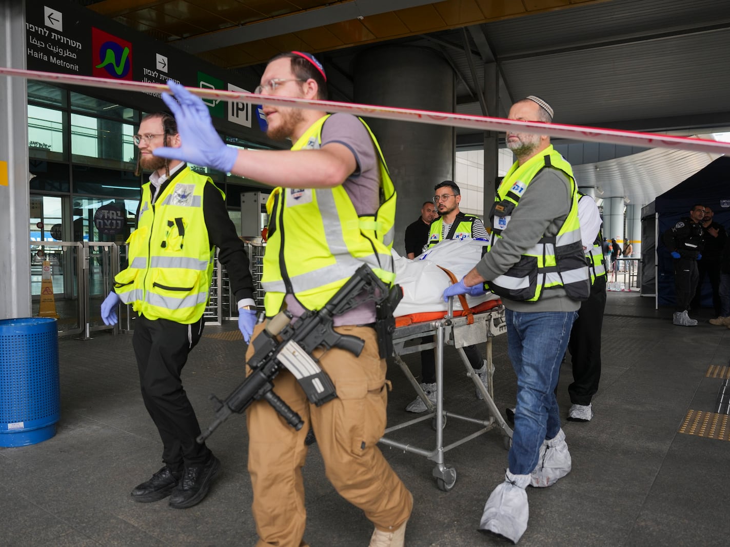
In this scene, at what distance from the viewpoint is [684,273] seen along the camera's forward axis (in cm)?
877

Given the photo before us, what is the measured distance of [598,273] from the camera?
4.28 m

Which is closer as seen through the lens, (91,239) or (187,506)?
(187,506)

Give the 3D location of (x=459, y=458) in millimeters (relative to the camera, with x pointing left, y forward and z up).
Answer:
(-574, 3325, -1118)

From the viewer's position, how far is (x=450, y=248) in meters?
3.83

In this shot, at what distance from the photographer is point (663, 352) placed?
21.5ft

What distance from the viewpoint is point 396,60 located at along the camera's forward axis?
11780mm

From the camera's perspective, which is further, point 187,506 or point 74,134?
point 74,134

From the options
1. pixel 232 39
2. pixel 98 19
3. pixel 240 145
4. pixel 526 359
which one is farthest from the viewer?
pixel 240 145

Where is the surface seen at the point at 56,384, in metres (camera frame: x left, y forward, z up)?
(2.05, 3.70, -0.74)

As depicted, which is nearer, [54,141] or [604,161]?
[54,141]

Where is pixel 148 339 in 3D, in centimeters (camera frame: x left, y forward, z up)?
(107, 275, -32)

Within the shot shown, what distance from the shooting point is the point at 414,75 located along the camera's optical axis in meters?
11.8

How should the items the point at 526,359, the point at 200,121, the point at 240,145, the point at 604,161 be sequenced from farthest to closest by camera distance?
the point at 604,161 > the point at 240,145 > the point at 526,359 > the point at 200,121

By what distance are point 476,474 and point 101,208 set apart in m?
10.5

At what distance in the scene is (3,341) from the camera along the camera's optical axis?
344 centimetres

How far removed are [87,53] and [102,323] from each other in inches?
166

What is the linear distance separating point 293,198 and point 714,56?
1259 centimetres

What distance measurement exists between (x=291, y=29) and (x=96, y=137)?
5348mm

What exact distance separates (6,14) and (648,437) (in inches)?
201

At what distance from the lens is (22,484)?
296 cm

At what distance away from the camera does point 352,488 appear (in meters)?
1.80

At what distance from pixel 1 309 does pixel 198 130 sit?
3298 mm
